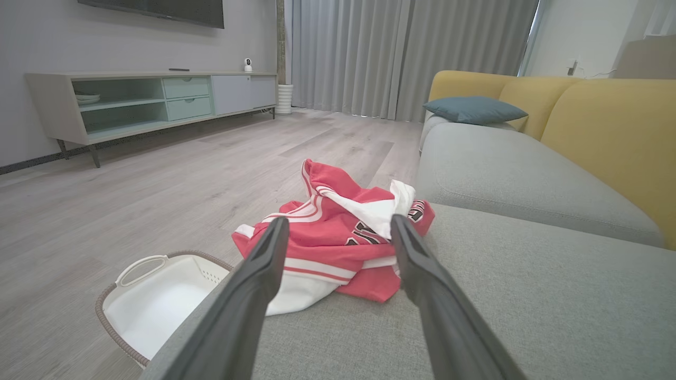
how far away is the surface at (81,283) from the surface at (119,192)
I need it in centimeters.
64.8 cm.
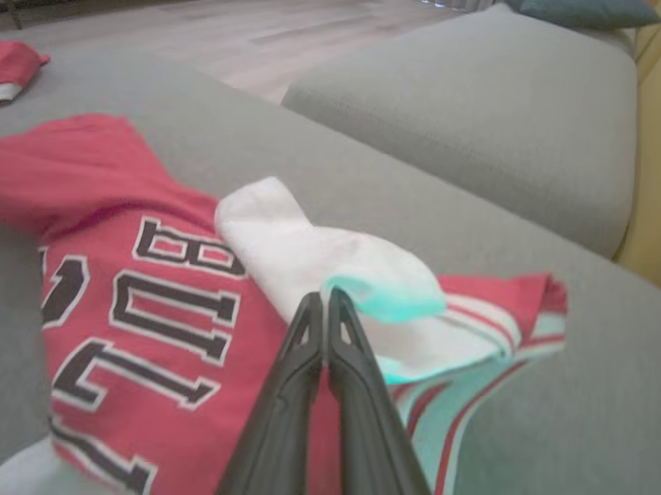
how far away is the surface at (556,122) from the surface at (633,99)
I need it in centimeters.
42.2 cm.
